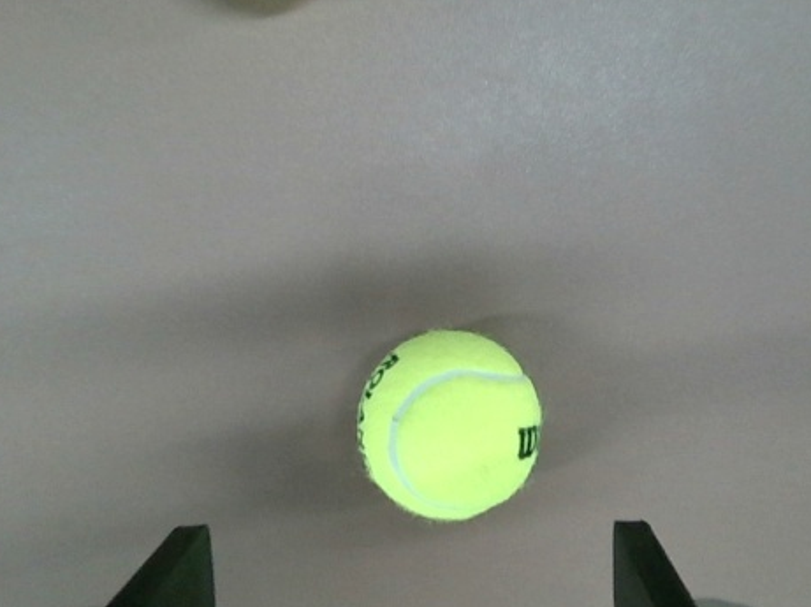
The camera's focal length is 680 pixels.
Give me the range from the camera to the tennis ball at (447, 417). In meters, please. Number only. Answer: 0.227
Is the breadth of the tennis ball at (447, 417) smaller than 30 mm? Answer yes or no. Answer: no
